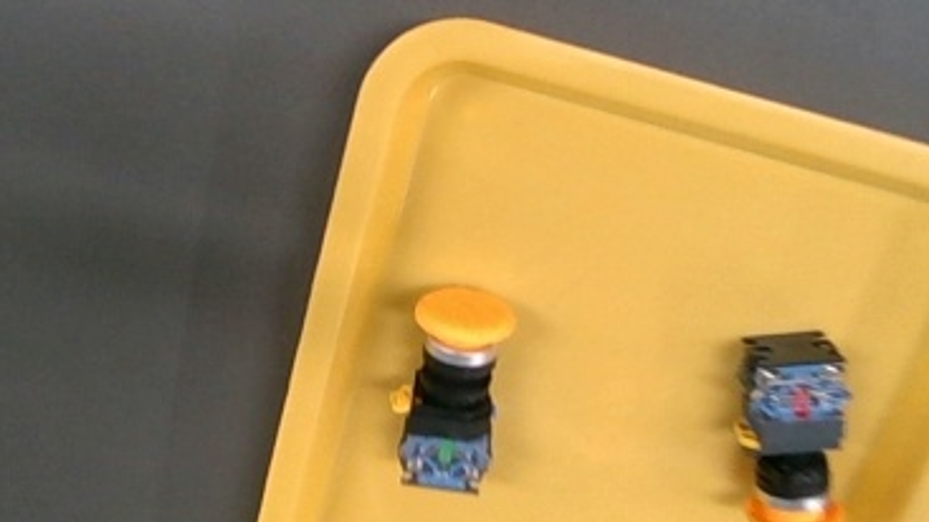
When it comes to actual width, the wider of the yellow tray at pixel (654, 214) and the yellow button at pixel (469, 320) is the yellow tray.
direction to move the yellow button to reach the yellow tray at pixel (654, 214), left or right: right
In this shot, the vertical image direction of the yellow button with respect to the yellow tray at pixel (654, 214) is down.
